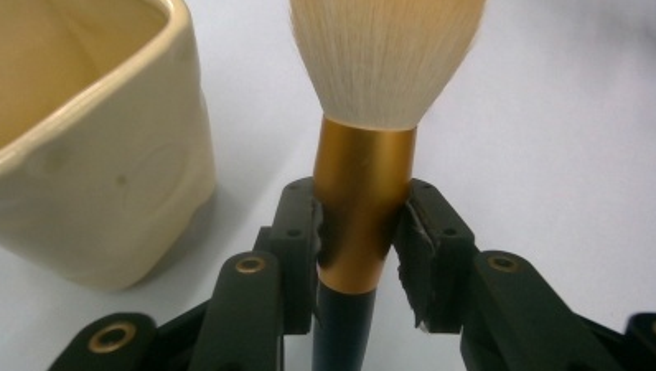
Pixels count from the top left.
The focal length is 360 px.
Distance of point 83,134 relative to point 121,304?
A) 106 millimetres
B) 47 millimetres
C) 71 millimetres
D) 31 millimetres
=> A
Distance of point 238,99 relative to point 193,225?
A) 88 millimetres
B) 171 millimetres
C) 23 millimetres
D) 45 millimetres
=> A
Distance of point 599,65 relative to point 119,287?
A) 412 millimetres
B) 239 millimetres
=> A
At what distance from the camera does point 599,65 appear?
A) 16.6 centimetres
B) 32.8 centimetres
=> B
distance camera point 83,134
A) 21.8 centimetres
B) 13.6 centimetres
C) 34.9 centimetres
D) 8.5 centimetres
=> D
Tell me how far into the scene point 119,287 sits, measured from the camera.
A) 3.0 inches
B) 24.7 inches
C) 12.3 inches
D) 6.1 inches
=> D
